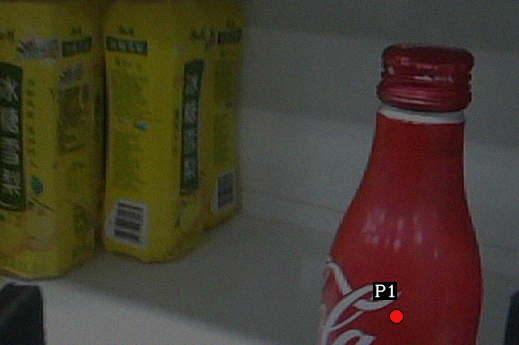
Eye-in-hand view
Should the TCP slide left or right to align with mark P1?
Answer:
Right.
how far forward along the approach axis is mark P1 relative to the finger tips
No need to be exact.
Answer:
About 9 centimeters.
